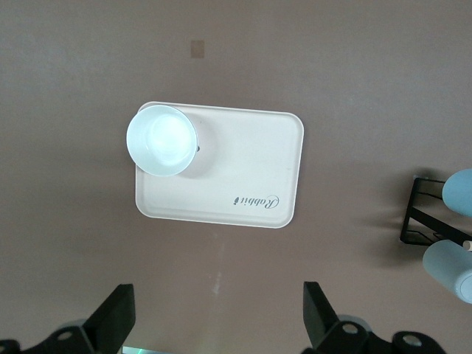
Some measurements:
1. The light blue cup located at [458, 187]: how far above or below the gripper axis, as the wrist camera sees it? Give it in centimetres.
Approximately 2.7 cm up.
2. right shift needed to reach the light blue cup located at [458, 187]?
Yes.
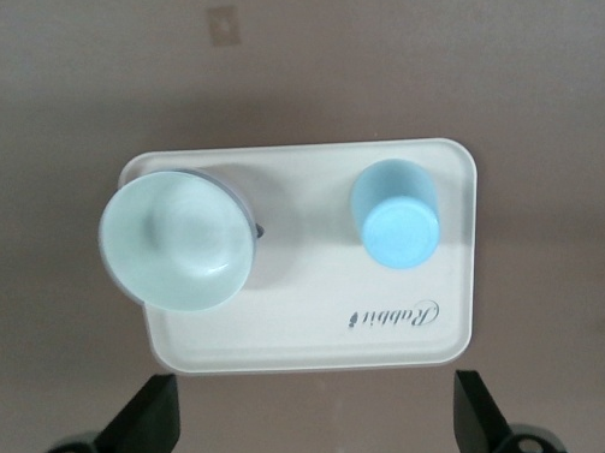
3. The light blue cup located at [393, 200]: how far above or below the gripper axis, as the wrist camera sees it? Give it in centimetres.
Approximately 5.1 cm up.
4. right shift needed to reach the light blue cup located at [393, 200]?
Yes.
